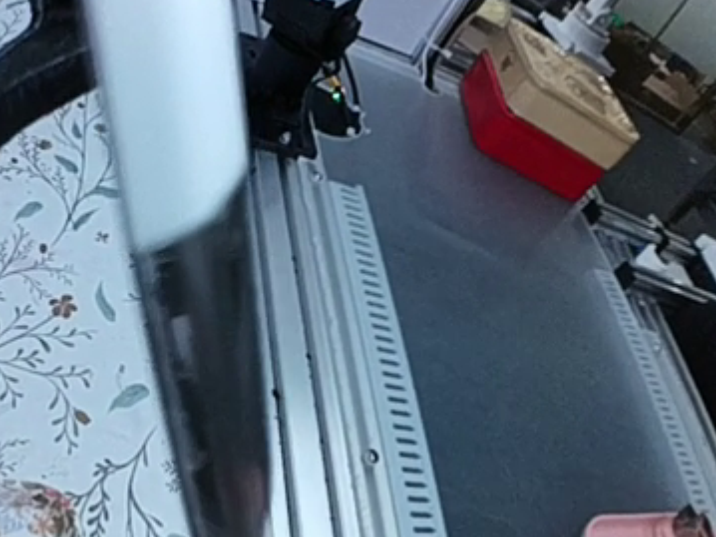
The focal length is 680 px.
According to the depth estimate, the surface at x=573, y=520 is 501 millimeters from the camera.
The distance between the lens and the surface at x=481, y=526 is 449 millimeters.
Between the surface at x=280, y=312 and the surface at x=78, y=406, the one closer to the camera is the surface at x=78, y=406.
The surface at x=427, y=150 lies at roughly 761 millimeters from the camera.
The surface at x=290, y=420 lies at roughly 428 millimeters from the camera.
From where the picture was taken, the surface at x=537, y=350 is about 618 millimeters away.
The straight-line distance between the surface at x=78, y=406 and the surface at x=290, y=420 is 136 millimeters.
